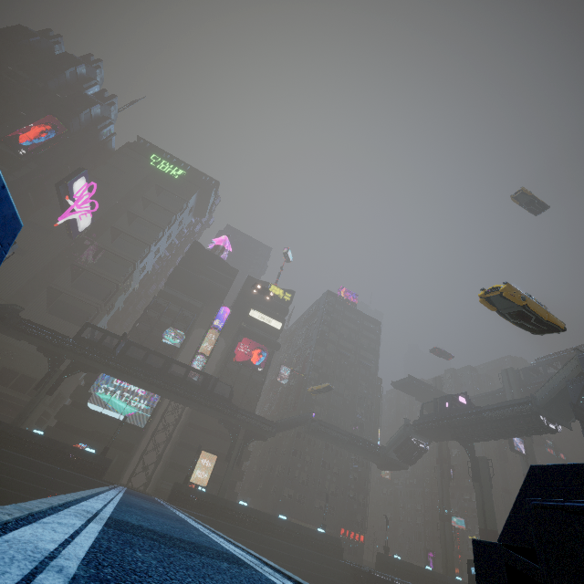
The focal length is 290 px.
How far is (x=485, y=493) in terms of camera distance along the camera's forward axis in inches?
1460

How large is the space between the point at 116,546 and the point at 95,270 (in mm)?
66115

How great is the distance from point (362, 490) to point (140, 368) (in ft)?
149

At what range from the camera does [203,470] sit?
46375mm

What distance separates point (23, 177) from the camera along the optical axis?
61156 millimetres

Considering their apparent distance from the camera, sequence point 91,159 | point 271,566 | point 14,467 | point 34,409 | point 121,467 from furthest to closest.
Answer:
1. point 91,159
2. point 121,467
3. point 34,409
4. point 14,467
5. point 271,566

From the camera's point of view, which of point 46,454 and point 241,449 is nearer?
point 46,454

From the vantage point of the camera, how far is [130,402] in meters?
45.4

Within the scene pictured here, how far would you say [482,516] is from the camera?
3619cm

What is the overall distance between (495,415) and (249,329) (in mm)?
42229

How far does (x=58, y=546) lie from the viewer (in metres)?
2.70

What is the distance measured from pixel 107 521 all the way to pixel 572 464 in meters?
6.85

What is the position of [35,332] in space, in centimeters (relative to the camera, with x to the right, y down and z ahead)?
(-3216, 508, 3656)

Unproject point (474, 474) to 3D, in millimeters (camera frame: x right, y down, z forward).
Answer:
(24279, 24158, 38750)

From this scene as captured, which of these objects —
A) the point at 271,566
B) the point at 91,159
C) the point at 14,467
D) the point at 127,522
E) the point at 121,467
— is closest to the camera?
the point at 127,522

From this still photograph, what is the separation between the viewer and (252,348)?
57094 millimetres

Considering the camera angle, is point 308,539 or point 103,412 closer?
point 308,539

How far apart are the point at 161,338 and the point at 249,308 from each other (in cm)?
1837

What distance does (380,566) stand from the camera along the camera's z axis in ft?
133

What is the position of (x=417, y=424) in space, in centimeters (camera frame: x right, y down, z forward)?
(1897, 2008, 4416)

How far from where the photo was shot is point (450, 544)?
48062 millimetres

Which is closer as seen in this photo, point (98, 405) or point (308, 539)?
point (308, 539)

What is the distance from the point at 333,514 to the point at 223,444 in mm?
23024
